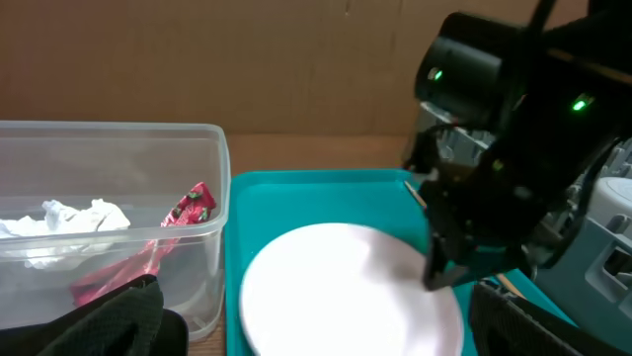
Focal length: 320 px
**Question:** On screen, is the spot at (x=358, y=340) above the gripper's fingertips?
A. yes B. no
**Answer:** B. no

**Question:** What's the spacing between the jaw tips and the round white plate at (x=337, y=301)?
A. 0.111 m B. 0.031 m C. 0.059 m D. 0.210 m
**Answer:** D. 0.210 m

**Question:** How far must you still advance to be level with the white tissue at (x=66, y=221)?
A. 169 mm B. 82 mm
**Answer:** A. 169 mm

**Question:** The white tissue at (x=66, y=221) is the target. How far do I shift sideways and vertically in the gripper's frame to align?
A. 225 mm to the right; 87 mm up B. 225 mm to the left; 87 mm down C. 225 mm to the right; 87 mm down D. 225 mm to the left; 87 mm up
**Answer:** B. 225 mm to the left; 87 mm down

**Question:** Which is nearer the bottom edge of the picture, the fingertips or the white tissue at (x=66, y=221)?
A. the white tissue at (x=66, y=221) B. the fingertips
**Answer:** B. the fingertips

